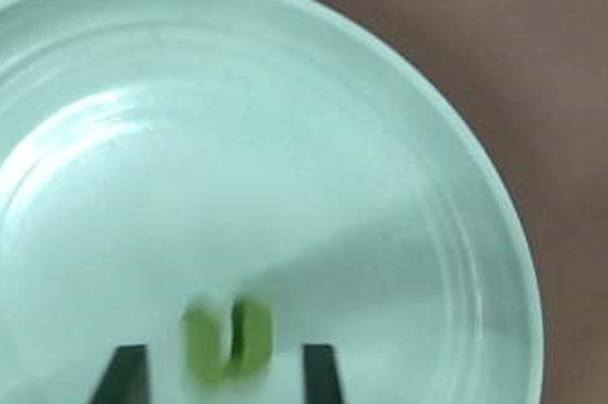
Would swinging the camera left bring the pale green plate @ column 126, row 142 closer to the middle of the image?
Answer: yes
If an object sitting exactly at the photo's centre swapped places with the pale green plate @ column 126, row 142, which way would that object move, left or right?
Answer: left
